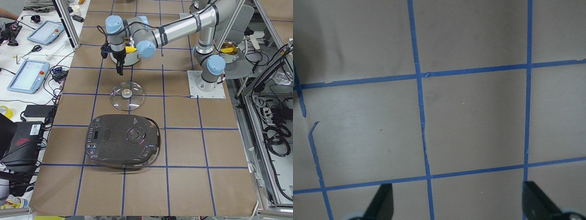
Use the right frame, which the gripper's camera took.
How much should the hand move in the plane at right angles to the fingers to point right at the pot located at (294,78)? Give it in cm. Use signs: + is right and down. [-30.7, -9.3]
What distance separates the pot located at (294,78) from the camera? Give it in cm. 42.3
